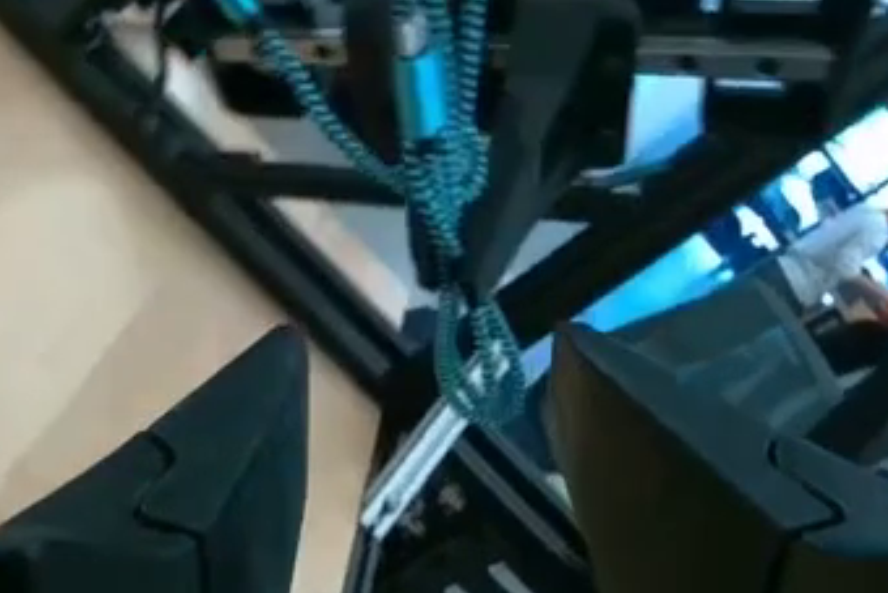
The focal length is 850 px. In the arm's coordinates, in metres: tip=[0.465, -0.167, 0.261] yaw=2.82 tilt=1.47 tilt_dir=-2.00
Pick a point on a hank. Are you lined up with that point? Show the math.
Hank: at (424, 40)
Where the gripper would land if lowered straight down: below the picture
Gap right in the picture ≈ -0.013 m
Gap up in the picture ≈ 0.065 m
Picture right, in the arm's axes = (cos(yaw), sin(yaw)) = (cos(2.82), sin(2.82)) = (-0.949, 0.316)
Picture up, in the arm's axes = (-sin(yaw), cos(yaw)) = (-0.316, -0.949)
Move = gap right × picture right + gap up × picture up = -0.013 × (-0.949, 0.316) + 0.065 × (-0.316, -0.949) = (-0.008, -0.066) m
Target = tip + move = (0.465, -0.167) + (-0.008, -0.066) = (0.457, -0.233) m
Length of the move = √((-0.008)² + (-0.066)²) = 0.066 m
Lined up (within 0.02 m)? 0.066 ≥ 0.02, so no
